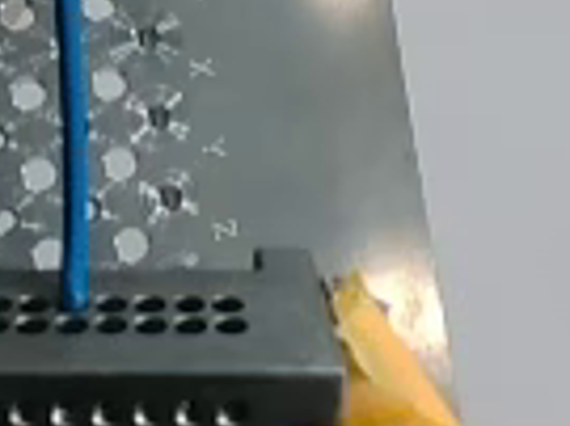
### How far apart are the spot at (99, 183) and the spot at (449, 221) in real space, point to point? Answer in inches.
3.7 in

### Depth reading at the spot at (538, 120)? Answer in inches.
13.5 in

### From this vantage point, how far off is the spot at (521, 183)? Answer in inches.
13.5 in

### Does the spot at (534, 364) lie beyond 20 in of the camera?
No

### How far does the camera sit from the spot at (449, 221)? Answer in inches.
13.3 in

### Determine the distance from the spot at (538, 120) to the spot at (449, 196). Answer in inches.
1.2 in

